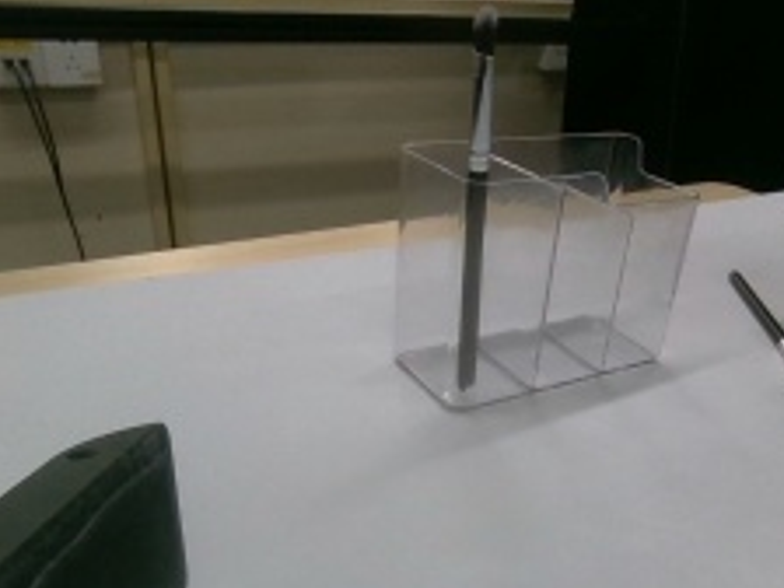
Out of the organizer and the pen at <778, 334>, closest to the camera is the organizer.
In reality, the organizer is 131 mm wide.
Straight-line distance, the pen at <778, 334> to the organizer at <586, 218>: 166 mm.
